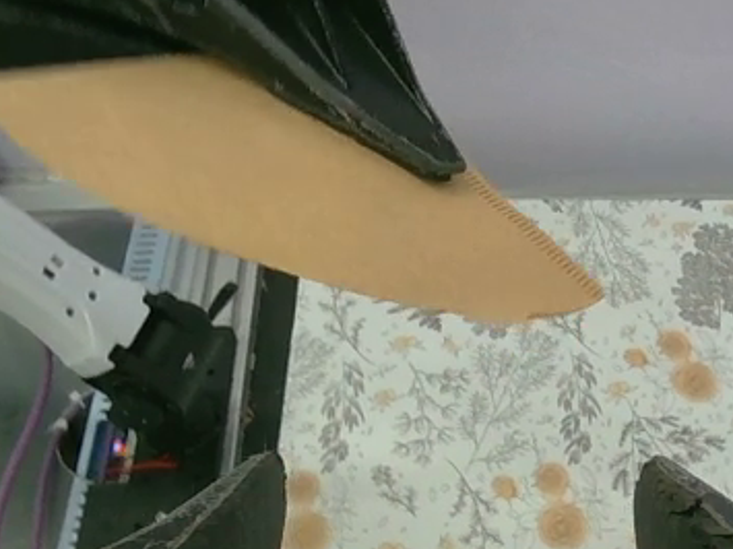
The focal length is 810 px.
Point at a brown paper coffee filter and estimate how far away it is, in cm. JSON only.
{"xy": [180, 141], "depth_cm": 18.3}
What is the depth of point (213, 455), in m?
0.67
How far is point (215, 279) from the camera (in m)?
0.76
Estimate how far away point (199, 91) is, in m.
0.20
